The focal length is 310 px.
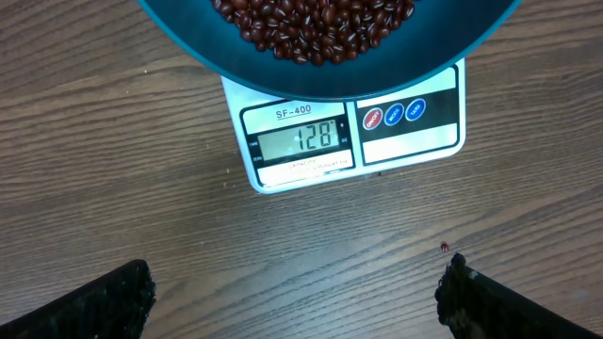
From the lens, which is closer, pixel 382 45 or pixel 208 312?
pixel 382 45

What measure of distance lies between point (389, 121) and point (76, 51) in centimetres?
21.6

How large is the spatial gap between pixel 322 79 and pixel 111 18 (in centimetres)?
15.7

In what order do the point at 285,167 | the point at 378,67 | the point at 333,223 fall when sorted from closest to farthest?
the point at 378,67 < the point at 285,167 < the point at 333,223

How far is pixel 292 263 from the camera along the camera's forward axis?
245 mm

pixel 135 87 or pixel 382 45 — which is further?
pixel 135 87

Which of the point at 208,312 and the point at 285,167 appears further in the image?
the point at 208,312

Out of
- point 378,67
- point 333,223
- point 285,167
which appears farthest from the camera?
point 333,223

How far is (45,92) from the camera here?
0.21m

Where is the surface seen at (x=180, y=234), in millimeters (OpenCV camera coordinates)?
(-95, 50, 236)

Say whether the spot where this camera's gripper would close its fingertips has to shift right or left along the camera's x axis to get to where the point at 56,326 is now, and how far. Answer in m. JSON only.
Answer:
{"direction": "left", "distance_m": 0.048}

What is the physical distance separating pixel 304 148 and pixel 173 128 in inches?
3.75

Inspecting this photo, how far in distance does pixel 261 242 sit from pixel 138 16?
0.18 metres

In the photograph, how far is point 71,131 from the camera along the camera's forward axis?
0.22 meters

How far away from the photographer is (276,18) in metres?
0.16

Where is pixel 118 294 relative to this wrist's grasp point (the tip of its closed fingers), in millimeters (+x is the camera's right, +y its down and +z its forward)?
(-47, -1, -16)

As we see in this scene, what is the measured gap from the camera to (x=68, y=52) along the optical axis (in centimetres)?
20.4

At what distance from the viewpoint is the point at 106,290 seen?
0.245ft

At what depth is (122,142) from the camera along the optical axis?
0.22 m

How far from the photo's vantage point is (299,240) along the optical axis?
0.24 meters

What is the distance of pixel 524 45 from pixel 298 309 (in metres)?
0.26

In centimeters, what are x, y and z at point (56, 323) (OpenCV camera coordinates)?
(-4.9, 3.1, 6.1)

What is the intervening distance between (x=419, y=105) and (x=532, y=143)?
0.10 metres

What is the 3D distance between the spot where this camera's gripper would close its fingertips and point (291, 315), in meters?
0.18

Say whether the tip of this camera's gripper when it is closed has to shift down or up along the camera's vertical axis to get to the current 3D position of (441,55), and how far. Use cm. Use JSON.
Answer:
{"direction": "up", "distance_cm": 8.0}

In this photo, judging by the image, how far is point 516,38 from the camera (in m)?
0.21

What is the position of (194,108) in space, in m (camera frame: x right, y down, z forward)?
(-0.076, -0.043, 0.215)
